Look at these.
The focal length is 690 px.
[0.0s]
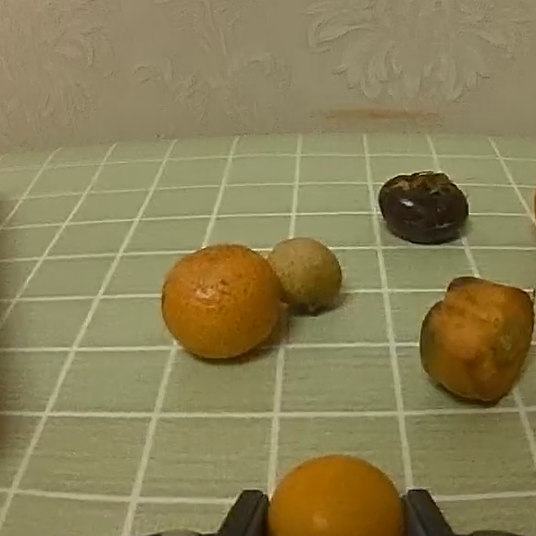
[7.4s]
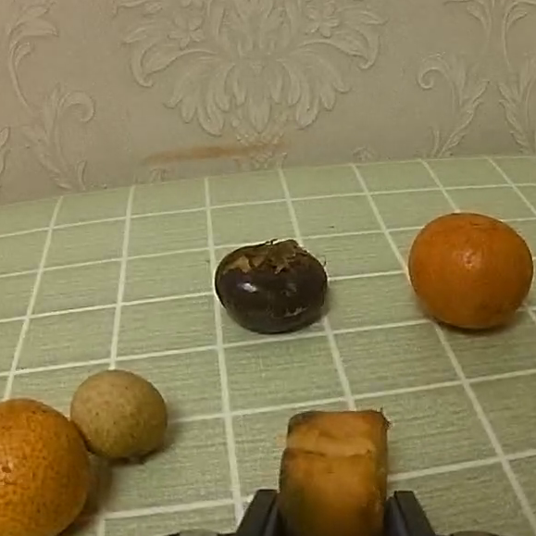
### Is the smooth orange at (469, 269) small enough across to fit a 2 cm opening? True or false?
false

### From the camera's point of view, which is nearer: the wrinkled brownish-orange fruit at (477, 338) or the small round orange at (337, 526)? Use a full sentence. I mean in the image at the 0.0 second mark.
For the wrinkled brownish-orange fruit at (477, 338) versus the small round orange at (337, 526), closer to the camera is the small round orange.

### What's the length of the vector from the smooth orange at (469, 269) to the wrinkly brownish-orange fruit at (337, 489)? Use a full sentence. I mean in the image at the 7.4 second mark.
Between the smooth orange at (469, 269) and the wrinkly brownish-orange fruit at (337, 489), the distance is 10.9 cm.

